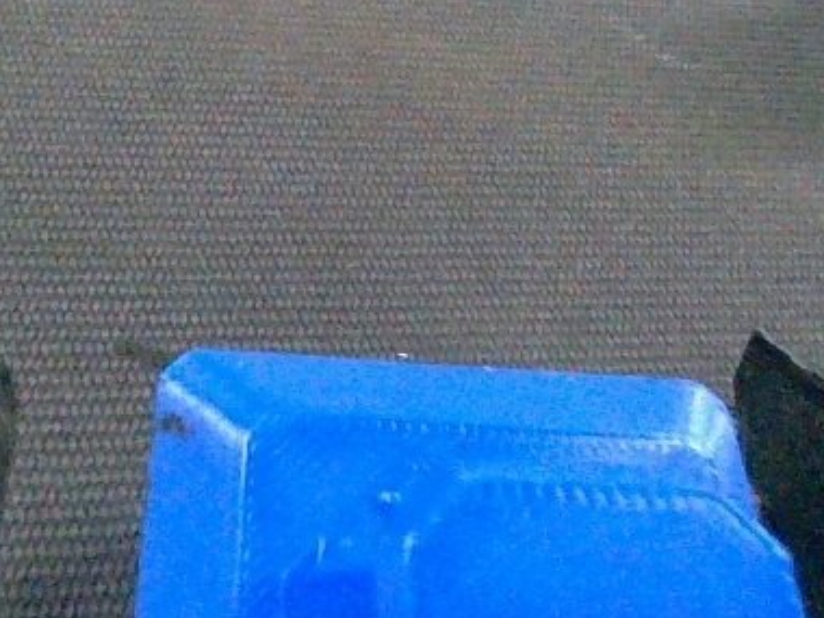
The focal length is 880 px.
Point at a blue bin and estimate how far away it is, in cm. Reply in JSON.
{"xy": [400, 528], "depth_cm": 6.3}
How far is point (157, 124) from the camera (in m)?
0.158
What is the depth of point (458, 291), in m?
0.148
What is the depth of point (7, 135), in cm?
15.2
